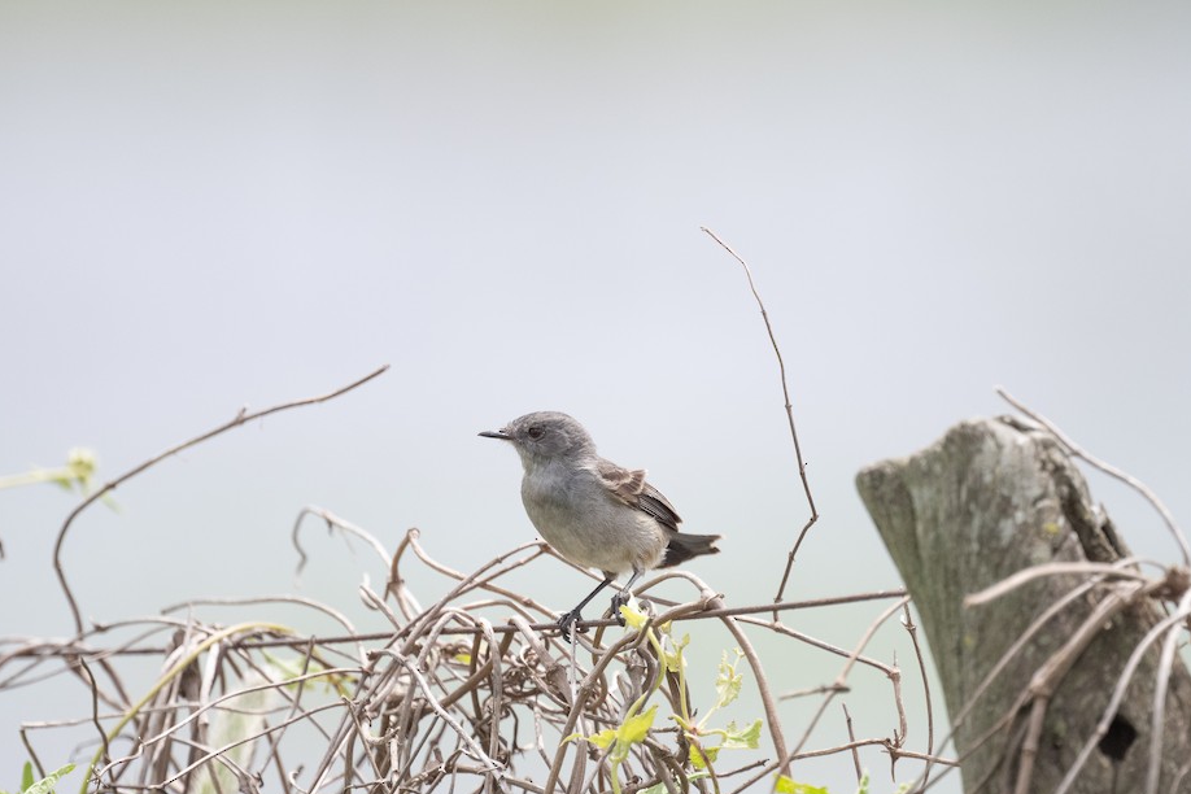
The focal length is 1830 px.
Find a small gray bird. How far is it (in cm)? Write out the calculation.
Position in the image: (593, 507)
Endpoints: (509, 423), (662, 567)
Size in pixels = sqrt((662 - 509)^2 + (567 - 423)^2) = 210 px
Real size ≈ 11.2 cm
Depth = focal length * real size / size in pixels = 1830 * 11.2 / 210 = 97.6 cm
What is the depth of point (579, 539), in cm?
97.0
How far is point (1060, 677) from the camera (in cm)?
54.6
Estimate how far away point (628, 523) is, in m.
0.969
